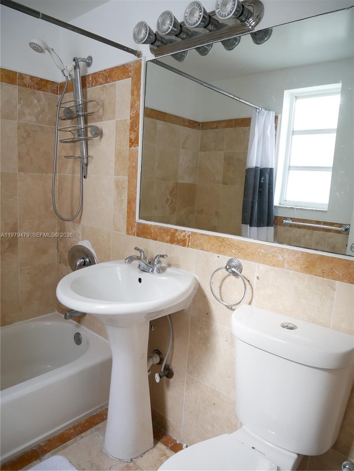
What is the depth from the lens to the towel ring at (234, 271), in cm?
135.7
